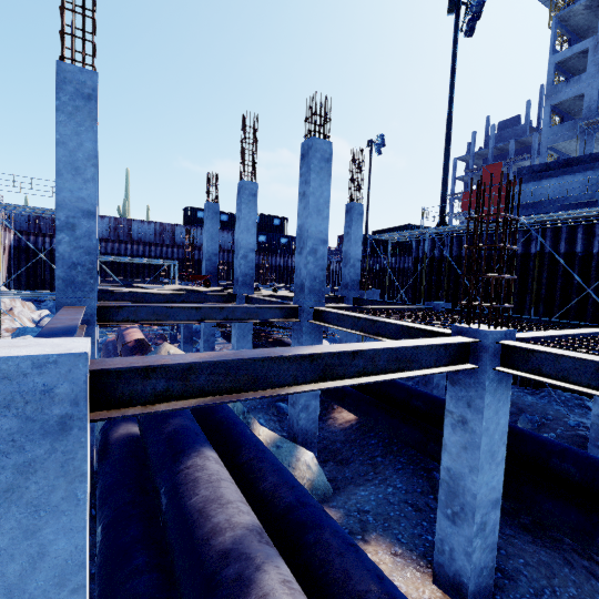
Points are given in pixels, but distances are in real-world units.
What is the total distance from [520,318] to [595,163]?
10.5 meters

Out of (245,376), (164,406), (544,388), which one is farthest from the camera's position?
(544,388)

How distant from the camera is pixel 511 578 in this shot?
534cm

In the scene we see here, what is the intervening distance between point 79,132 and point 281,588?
7395mm

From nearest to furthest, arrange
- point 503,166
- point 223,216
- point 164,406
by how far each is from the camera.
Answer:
point 164,406 → point 223,216 → point 503,166

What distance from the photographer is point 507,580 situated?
530 centimetres

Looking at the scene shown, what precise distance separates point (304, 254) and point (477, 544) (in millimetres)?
6576

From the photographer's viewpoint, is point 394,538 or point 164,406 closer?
point 164,406

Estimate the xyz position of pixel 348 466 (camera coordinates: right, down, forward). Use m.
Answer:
(1.44, 4.80, 10.06)

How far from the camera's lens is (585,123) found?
3014cm

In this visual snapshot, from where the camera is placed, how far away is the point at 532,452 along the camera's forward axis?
6.17m

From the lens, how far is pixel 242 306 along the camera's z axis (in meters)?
8.27

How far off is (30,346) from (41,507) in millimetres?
1031

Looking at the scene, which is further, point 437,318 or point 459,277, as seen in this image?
point 459,277

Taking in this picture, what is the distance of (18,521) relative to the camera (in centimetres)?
230

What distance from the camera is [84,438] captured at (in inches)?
95.8

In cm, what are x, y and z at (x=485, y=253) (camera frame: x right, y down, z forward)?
(251, -62, 465)

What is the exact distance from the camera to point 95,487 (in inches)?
271

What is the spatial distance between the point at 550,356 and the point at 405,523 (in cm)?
461

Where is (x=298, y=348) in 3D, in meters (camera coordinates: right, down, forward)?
(0.00, 0.49, 3.54)

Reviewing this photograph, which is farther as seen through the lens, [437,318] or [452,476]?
[437,318]

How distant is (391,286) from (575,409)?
20953mm

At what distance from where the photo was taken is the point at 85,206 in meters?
6.63
